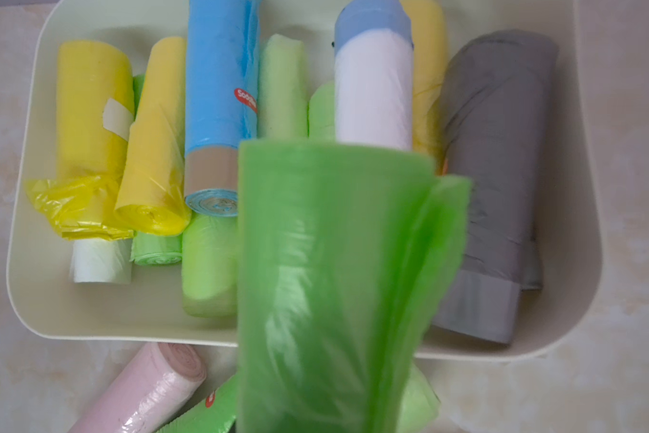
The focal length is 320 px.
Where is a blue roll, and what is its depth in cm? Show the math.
Location: (223, 37)
Edge pixels: (186, 97), (256, 98)
Size in the image = √((256 - 186)² + (98 - 97)²) = 70 px
Actual size ≈ 4.5 cm
Depth = focal length × actual size / size in the image = 320 × 4.5 / 70 = 20.6 cm
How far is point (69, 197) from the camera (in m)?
0.214
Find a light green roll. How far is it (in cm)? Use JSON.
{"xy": [156, 251], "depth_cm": 24.2}
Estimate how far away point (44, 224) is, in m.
0.248
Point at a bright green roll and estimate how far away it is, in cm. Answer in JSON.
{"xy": [210, 234], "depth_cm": 22.8}
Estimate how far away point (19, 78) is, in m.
0.371
